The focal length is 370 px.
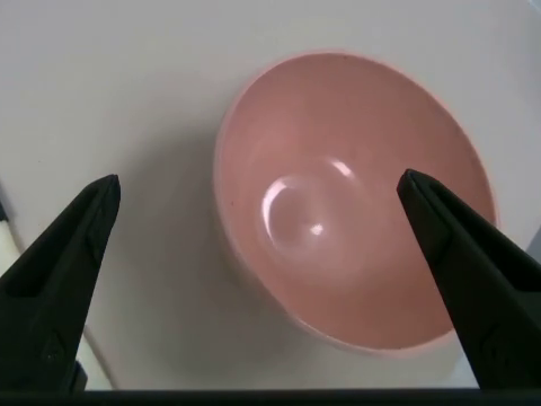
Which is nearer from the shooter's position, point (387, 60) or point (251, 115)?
point (251, 115)

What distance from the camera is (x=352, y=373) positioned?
220 mm

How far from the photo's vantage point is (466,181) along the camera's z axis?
208 mm

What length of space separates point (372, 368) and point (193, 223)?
0.455 ft

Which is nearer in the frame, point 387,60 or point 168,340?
point 168,340

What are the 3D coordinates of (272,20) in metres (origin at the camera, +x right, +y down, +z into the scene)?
(0.001, -0.146, 0.296)

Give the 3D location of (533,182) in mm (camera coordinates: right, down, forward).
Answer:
(223, -18, 332)

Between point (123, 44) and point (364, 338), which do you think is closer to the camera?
point (364, 338)

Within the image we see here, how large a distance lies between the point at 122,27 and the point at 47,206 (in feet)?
0.45

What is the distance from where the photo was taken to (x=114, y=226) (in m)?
0.20

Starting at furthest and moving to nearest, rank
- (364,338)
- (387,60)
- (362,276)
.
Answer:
(387,60) → (362,276) → (364,338)

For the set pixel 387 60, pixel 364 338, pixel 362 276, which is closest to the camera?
pixel 364 338

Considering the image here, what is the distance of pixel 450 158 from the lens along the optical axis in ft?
0.70

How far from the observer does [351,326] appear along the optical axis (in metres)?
0.18

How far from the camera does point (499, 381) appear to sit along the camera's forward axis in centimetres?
8.5

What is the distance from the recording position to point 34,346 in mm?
66

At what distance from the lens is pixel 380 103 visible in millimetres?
221

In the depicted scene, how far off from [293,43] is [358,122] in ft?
0.35

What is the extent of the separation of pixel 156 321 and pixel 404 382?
0.507 ft

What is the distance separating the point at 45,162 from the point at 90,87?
0.193 feet

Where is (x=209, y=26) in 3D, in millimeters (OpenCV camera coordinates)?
(-47, -133, 274)

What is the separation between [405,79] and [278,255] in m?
0.12

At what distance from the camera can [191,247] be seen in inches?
8.38
